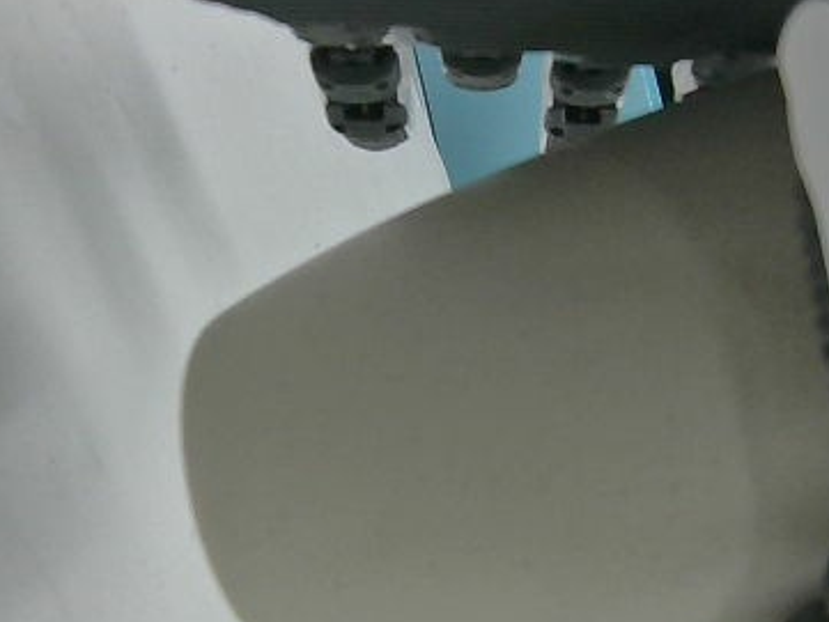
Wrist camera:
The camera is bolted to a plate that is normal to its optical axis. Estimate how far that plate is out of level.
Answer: 72 deg
